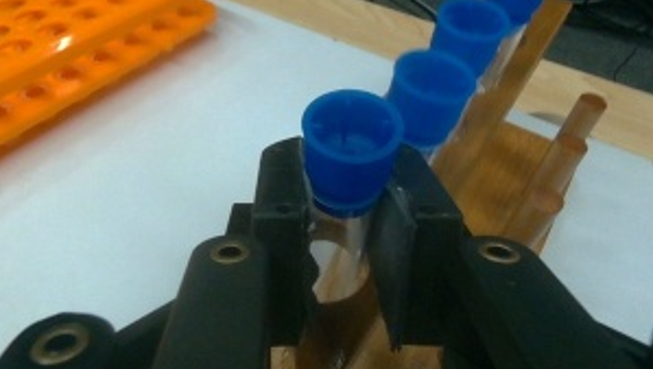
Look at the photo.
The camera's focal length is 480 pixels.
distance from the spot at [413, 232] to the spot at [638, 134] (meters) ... 0.300
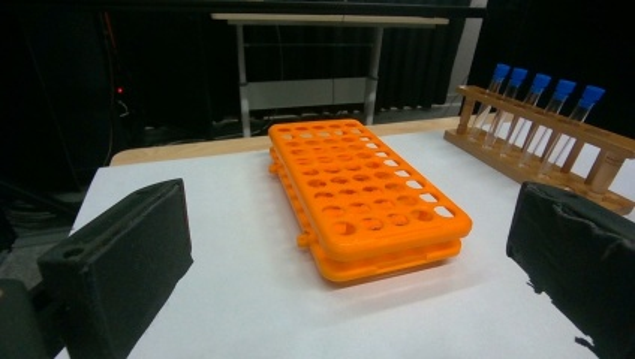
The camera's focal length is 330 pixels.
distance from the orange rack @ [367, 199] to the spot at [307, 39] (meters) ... 1.976
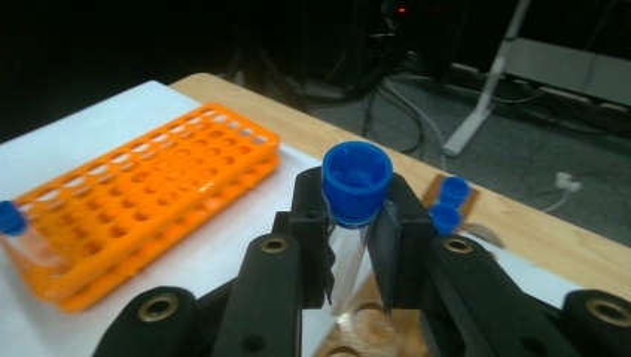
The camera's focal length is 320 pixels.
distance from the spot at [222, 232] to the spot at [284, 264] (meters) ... 0.274
